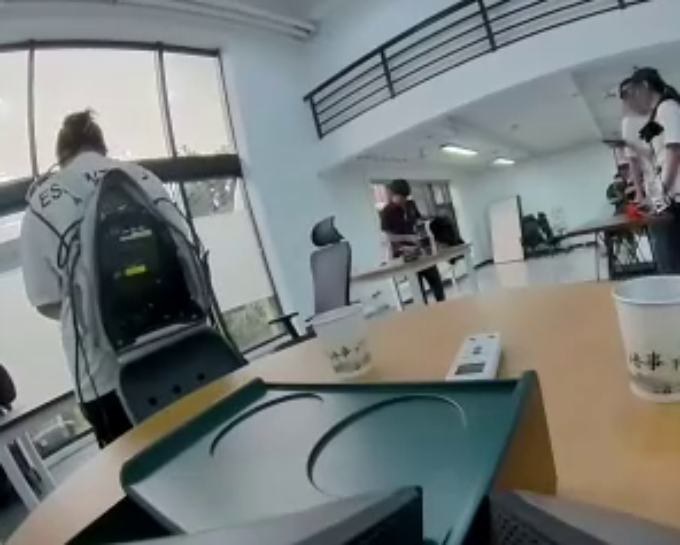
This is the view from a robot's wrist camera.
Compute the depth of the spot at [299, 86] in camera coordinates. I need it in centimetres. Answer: Maybe 556.4 centimetres.
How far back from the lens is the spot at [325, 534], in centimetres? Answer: Depth: 7.2 centimetres.
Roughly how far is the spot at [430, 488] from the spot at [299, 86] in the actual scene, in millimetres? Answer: It comes to 6294 millimetres.
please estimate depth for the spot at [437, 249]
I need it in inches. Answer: The camera is 110.3 inches from the spot at [437, 249].
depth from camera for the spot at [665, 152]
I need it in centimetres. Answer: Roughly 128.8 centimetres.
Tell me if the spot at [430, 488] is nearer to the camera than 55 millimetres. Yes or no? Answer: No
